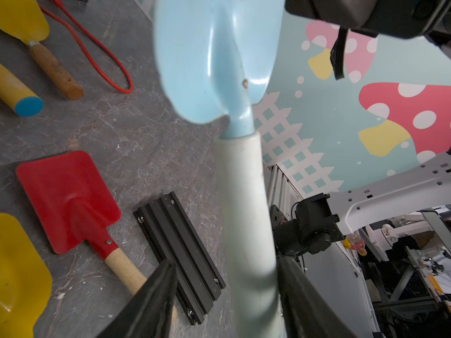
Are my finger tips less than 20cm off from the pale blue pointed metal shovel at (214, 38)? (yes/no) Yes
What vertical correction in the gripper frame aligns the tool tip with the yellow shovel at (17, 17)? Up: 13.8cm
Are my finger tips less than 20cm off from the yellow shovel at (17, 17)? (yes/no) No
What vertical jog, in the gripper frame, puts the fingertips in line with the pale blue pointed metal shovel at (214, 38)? Up: 9.4cm
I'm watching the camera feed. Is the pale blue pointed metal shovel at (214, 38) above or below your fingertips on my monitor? Above
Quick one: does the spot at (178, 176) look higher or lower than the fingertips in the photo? Higher
